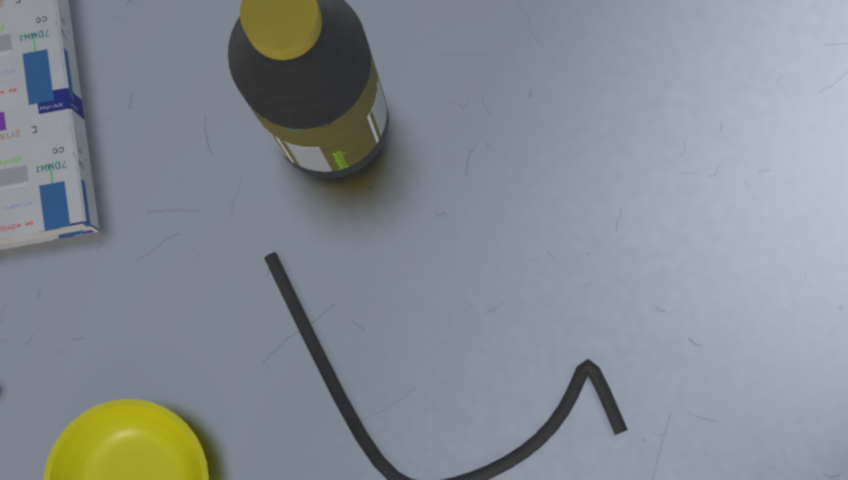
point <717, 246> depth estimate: 65.8 centimetres
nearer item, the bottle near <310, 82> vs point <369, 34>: The bottle near <310, 82>
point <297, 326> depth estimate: 65.8 centimetres
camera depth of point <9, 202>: 65.8 centimetres
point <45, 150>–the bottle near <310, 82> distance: 17.9 centimetres
